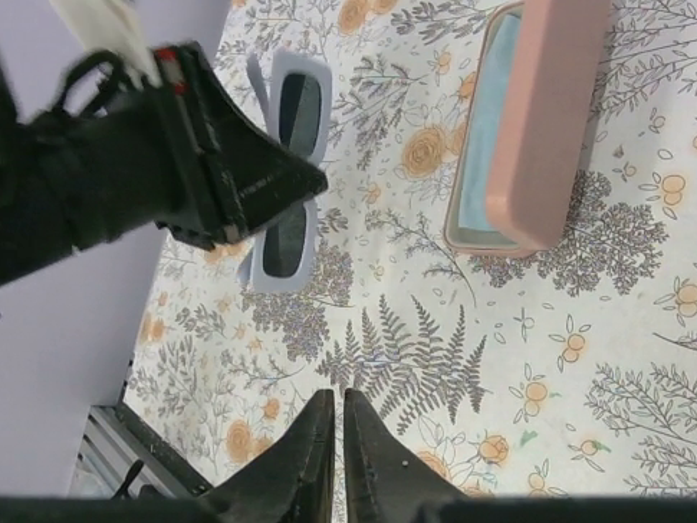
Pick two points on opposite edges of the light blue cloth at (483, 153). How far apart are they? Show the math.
Actual size ≈ 13.6 cm
Opposite edges: (475, 230), (499, 26)
Apparent size = sqrt((499 - 475)^2 + (230 - 26)^2) = 205 px
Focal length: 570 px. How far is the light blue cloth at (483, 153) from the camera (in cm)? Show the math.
Distance = focal length * actual size / apparent size = 570 * 13.6 / 205 = 37.8 cm
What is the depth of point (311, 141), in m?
0.35
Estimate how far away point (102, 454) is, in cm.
73.7
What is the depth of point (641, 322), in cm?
29.3
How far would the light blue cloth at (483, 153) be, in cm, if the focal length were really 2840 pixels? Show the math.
Distance = focal length * actual size / apparent size = 2840 * 13.6 / 205 = 188.4 cm
